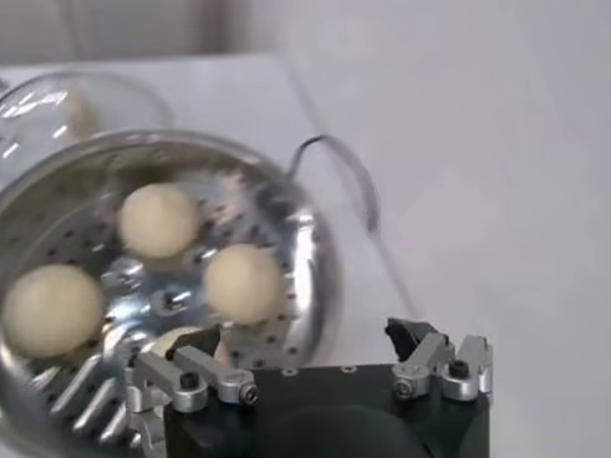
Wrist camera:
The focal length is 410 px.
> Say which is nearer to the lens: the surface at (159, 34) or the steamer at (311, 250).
steamer at (311, 250)
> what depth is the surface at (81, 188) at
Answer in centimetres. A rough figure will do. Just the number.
40
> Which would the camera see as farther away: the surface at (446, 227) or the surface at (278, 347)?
surface at (446, 227)
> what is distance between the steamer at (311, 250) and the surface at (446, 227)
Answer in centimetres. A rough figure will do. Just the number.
20
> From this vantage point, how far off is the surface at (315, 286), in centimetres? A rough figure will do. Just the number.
38
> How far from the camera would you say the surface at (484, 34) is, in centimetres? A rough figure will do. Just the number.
40
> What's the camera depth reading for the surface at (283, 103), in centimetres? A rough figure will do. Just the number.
79
